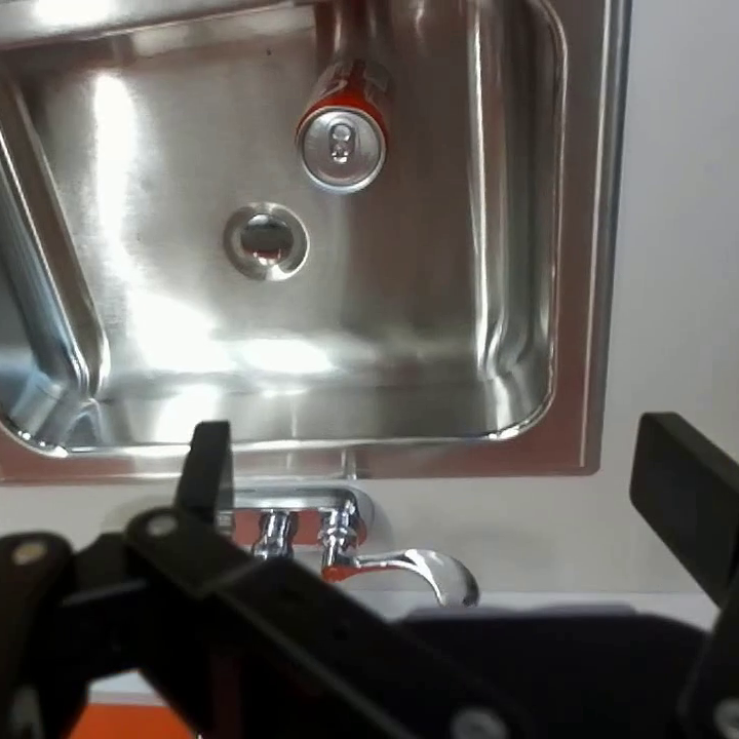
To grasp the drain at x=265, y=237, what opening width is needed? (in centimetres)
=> Somewhere near 6.6 centimetres.
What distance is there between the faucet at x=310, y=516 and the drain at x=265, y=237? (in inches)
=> ~8.7 inches
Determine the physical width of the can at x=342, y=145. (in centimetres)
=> Probably around 5.0 centimetres.
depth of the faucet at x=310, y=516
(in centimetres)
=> The depth is 58.5 centimetres.
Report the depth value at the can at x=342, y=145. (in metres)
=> Close to 0.443 metres.
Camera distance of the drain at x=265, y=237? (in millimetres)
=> Close to 586 millimetres.
